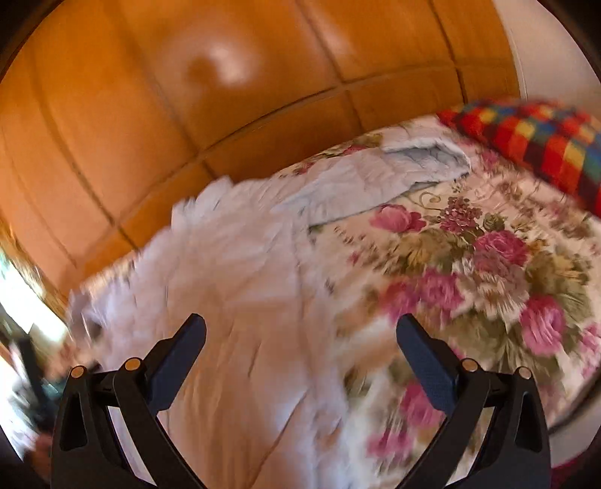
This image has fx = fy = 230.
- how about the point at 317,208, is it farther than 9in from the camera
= yes
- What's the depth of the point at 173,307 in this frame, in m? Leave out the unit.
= 0.273
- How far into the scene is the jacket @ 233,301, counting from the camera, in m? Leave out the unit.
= 0.229
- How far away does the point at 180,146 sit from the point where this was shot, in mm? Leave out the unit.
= 500
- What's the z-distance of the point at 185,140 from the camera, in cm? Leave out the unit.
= 49.3
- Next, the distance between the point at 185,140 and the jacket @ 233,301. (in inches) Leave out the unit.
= 18.8
